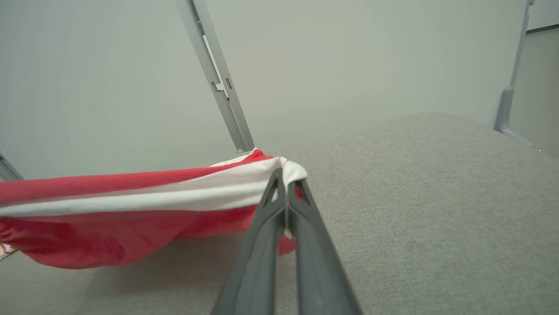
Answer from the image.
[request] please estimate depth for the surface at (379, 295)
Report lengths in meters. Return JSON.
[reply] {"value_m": 0.184}
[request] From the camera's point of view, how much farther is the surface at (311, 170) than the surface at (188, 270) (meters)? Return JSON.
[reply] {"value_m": 0.108}
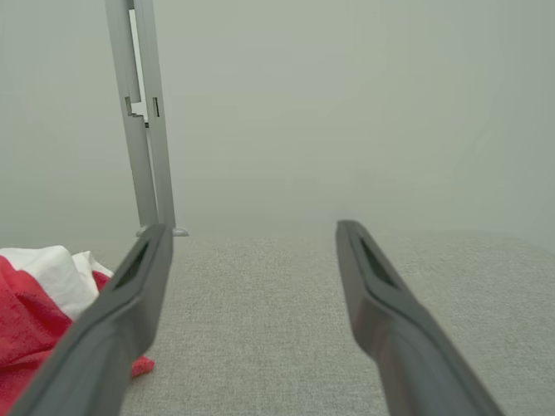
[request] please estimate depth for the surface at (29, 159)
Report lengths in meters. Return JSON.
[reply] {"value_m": 0.758}
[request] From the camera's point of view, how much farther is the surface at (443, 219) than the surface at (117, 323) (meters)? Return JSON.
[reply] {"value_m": 0.776}
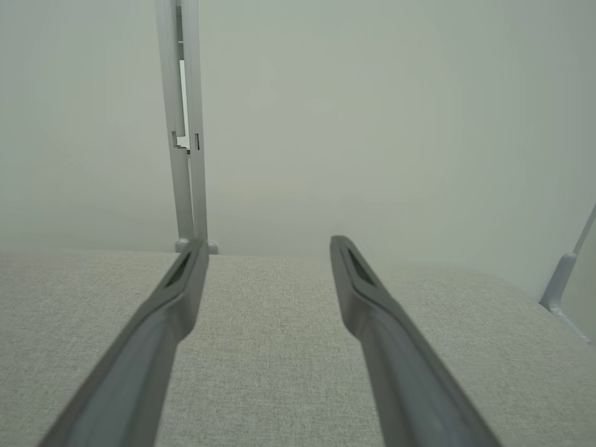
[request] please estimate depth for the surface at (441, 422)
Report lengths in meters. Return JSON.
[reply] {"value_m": 0.057}
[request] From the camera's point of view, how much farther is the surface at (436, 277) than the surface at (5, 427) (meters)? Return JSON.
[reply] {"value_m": 0.271}
